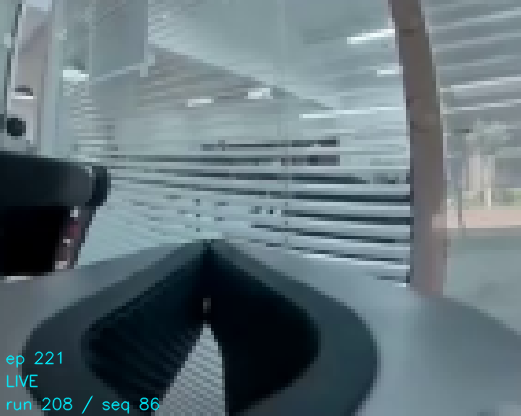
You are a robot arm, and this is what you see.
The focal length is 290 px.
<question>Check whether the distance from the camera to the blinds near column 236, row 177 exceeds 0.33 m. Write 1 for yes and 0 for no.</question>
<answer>1</answer>
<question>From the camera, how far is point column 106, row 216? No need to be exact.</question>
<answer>0.66 m</answer>
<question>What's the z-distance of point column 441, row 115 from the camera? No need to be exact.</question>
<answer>0.29 m</answer>
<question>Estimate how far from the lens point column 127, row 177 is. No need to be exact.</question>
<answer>0.60 m</answer>
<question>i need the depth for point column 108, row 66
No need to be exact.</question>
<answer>0.61 m</answer>
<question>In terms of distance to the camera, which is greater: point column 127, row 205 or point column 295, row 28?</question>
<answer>point column 127, row 205</answer>
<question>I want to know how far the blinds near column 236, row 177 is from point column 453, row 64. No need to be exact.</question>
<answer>0.33 m</answer>
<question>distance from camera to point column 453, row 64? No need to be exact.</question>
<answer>0.28 m</answer>
